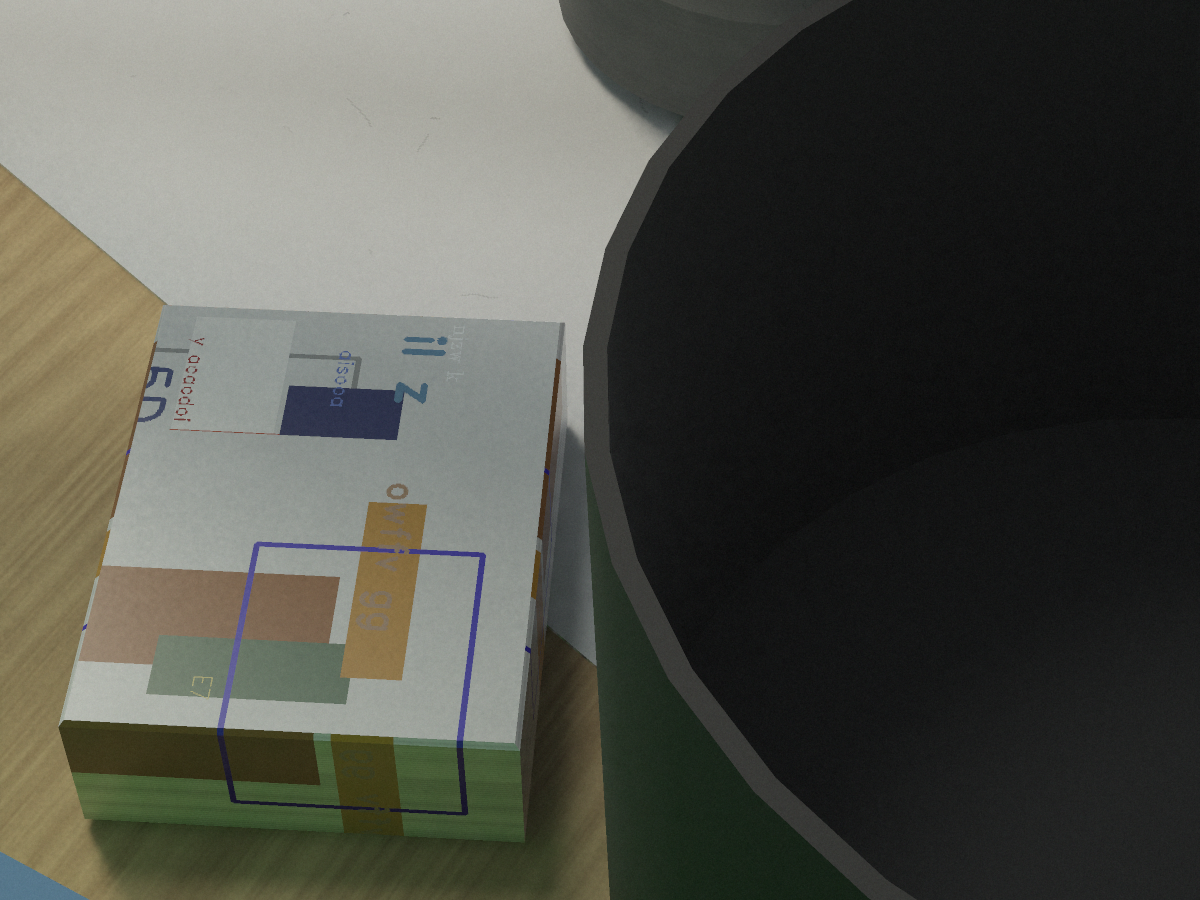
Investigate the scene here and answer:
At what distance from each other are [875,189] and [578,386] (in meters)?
0.093

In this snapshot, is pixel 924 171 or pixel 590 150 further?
pixel 590 150

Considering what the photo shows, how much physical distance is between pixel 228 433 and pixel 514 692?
0.236ft

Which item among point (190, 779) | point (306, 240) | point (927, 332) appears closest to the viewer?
point (190, 779)

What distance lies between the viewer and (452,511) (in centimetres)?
41.8

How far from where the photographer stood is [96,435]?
466 millimetres

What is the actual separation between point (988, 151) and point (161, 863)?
0.562 feet

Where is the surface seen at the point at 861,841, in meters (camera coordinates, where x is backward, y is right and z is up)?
(-0.403, 0.041, -0.061)

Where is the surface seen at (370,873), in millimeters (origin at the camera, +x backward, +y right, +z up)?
(-405, -36, -66)

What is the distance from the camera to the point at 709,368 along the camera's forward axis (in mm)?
385

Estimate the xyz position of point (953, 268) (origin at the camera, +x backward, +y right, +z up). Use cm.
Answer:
(-42.1, 5.8, 3.0)

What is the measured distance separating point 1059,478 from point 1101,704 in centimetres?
4.8

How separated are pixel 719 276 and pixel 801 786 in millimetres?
87

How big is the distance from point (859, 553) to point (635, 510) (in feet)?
0.272

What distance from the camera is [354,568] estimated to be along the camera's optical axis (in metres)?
0.410

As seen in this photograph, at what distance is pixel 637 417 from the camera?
357 mm

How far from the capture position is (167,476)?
423mm

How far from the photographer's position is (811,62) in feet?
1.201

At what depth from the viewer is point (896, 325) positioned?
0.424 meters

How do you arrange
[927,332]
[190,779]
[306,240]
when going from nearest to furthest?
[190,779] < [927,332] < [306,240]

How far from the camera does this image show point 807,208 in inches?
15.25

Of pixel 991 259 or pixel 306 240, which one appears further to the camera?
pixel 306 240
